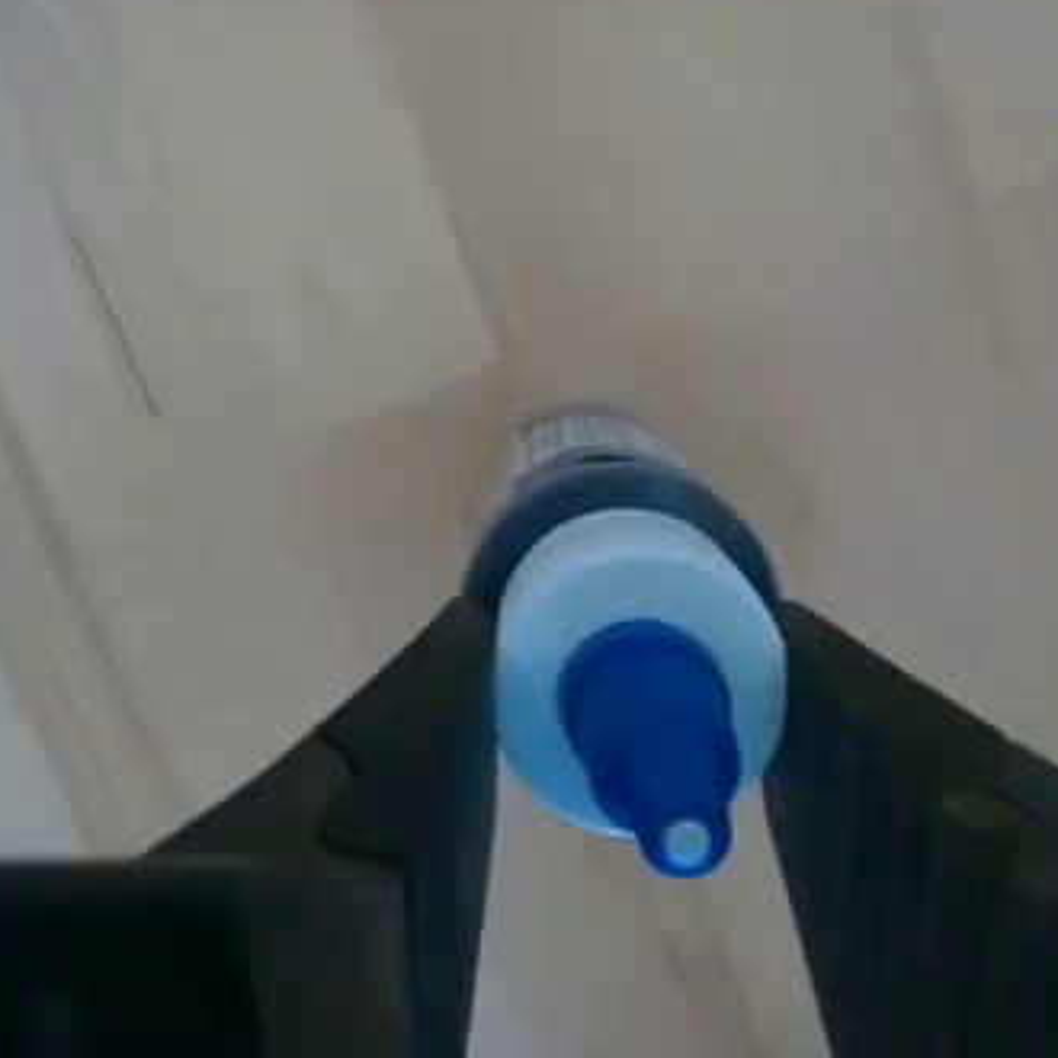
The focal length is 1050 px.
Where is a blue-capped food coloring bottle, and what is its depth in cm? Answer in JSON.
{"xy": [613, 658], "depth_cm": 8.8}
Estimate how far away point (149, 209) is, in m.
0.202
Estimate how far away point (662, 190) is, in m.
0.199
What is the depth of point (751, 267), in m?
0.201
